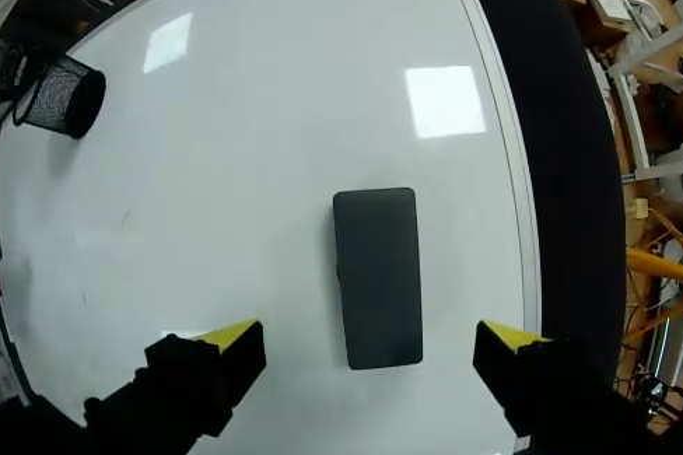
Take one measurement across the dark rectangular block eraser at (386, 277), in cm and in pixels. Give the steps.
Physical span ≈ 4.5 cm
Edge pixels: (339, 281), (419, 275)
Apparent span = √((419 - 339)² + (281 - 275)²) = 80 px
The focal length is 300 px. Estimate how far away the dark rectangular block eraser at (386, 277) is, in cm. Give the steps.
Depth = focal length × physical span / apparent span = 300 × 4.5 / 80 = 16.9 cm
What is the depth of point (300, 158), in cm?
20.3
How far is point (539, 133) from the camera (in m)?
0.203
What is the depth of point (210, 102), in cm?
20.4
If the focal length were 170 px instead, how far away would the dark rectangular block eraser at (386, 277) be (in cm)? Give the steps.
Depth = focal length × physical span / apparent span = 170 × 4.5 / 80 = 9.6 cm
